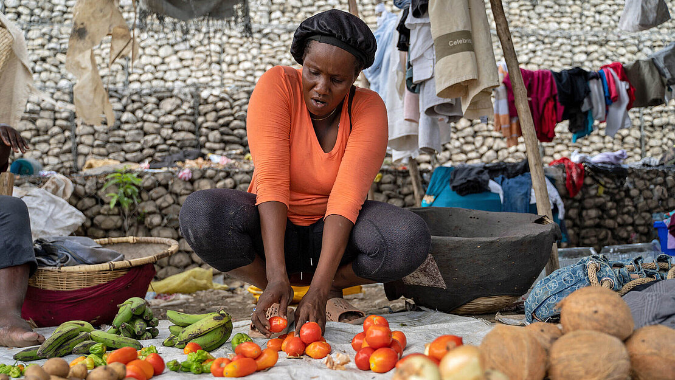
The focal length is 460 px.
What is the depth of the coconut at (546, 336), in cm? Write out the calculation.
Edge pixels: (527, 325), (549, 348)
Real size ≈ 7.3 cm
Size in pixels = √((549 - 527)² + (348 - 325)²) = 32 px
Distance from the camera = focal length · real size / size in pixels = 460 · 7.3 / 32 = 104.9 cm
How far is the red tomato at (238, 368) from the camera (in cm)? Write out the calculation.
Edge pixels: (222, 373), (257, 365)
Real size ≈ 10.4 cm
Size in pixels = √((257 - 222)² + (373 - 365)²) = 36 px
Distance from the camera = focal length · real size / size in pixels = 460 · 10.4 / 36 = 132.9 cm
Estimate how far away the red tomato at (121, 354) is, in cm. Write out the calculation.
Edge pixels: (106, 362), (137, 351)
Real size ≈ 10.1 cm
Size in pixels = √((137 - 106)² + (362 - 351)²) = 33 px
Distance from the camera = focal length · real size / size in pixels = 460 · 10.1 / 33 = 140.8 cm
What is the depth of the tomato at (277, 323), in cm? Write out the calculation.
Edge pixels: (268, 321), (287, 321)
Real size ≈ 7.0 cm
Size in pixels = 287 - 268 = 19 px
Distance from the camera = focal length · real size / size in pixels = 460 · 7.0 / 19 = 169.5 cm
